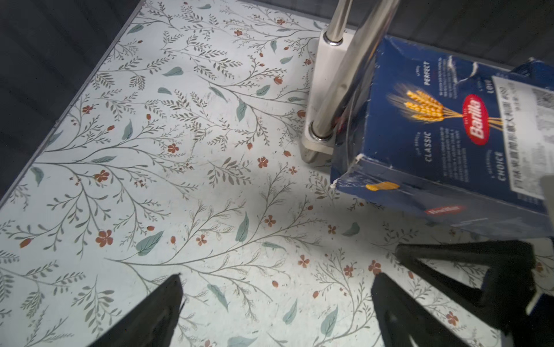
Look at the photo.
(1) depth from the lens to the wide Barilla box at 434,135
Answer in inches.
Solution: 6.5 inches
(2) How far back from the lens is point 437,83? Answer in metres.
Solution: 0.187 metres
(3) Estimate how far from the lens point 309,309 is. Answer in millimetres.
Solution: 226 millimetres
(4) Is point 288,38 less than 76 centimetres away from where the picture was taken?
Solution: Yes
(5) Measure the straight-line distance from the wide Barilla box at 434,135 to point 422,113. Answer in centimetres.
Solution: 2.2 centimetres
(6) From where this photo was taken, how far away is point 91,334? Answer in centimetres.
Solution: 19.7 centimetres
